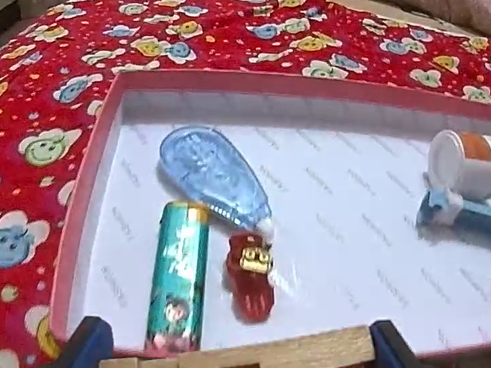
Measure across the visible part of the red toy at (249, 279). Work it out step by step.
Physical span: about 4.0 cm
Edge pixels: (247, 233), (251, 321)
Apparent span = sqrt((251 - 247)^2 + (321 - 233)^2) = 88 px
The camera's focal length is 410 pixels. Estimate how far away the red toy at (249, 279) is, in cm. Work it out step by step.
Distance from the camera = focal length * physical span / apparent span = 410 * 4.0 / 88 = 18.6 cm
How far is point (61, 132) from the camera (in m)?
0.25
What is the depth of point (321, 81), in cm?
25.1
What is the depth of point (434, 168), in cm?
23.7
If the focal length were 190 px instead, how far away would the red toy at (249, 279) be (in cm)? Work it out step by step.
Distance from the camera = focal length * physical span / apparent span = 190 * 4.0 / 88 = 8.6 cm
